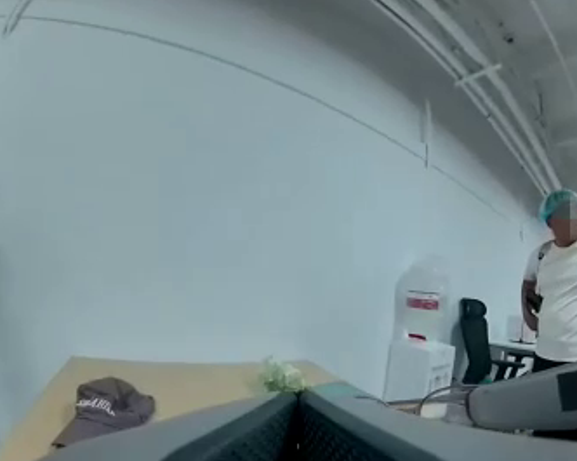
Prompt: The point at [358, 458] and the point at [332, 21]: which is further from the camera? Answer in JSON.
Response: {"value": "point at [332, 21]"}

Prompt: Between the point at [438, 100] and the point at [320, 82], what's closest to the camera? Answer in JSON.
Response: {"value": "point at [320, 82]"}

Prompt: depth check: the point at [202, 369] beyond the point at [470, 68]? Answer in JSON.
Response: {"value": false}

